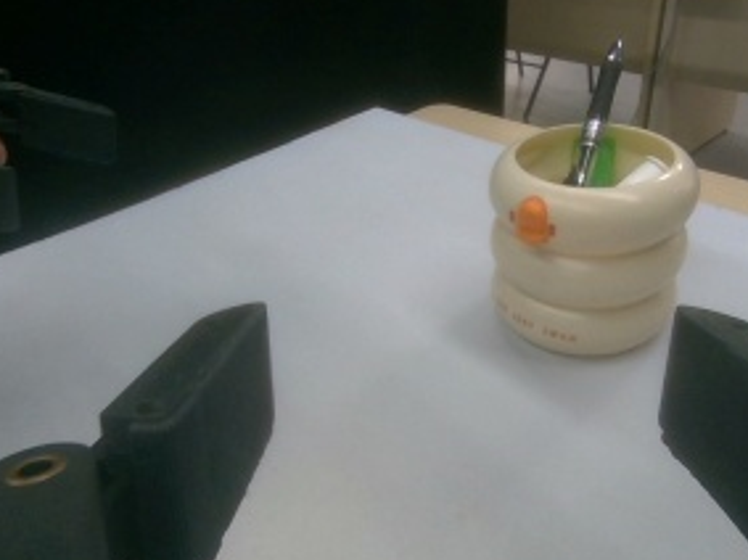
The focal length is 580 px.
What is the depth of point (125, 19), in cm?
77.9
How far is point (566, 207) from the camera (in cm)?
26.1
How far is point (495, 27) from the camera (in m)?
1.330
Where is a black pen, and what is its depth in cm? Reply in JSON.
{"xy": [590, 136], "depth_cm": 30.6}
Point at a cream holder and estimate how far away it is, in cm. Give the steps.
Pixel: (588, 241)
Endpoints: (492, 239), (685, 239)
Apparent span = 685 - 492 = 193 px
True span ≈ 9.6 cm
Depth = focal length × true span / apparent span = 580 × 9.6 / 193 = 28.8 cm
